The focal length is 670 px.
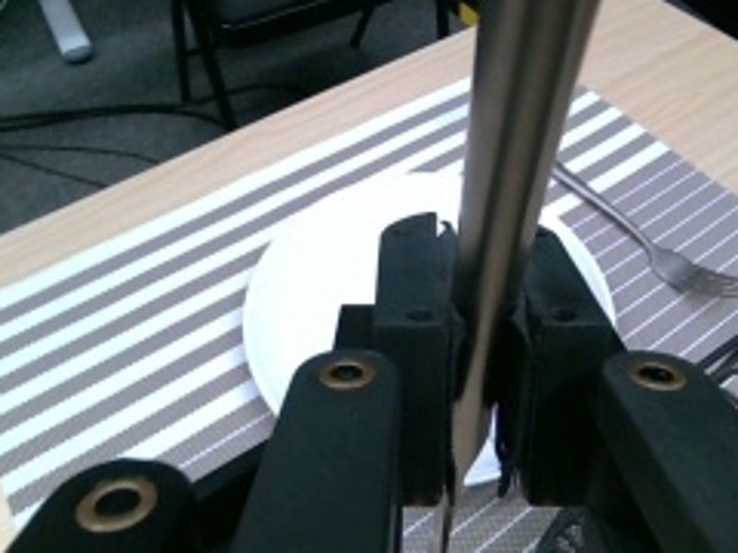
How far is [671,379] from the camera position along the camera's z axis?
72 mm

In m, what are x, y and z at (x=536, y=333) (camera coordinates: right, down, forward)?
(0.020, 0.007, 0.079)

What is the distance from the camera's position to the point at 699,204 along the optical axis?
424 millimetres

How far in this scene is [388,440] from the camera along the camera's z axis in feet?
0.206

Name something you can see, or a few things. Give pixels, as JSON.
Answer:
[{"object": "knife", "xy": [533, 84]}]

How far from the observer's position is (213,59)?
1.048 meters

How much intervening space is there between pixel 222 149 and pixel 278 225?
8.8 centimetres

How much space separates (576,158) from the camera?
1.489 ft

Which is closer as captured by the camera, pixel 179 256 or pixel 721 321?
pixel 721 321

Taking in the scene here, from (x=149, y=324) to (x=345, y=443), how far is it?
34.9cm

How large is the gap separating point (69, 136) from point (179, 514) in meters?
1.606

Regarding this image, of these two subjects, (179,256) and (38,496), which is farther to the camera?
(179,256)

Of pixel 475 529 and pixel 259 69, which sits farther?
pixel 259 69

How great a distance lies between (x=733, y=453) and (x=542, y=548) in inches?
9.51

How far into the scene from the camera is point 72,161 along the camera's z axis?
4.732ft

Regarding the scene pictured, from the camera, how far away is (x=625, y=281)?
38.9 centimetres

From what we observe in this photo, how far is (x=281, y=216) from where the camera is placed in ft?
1.426

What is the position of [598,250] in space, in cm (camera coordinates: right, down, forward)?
(14.2, -1.6, 40.4)
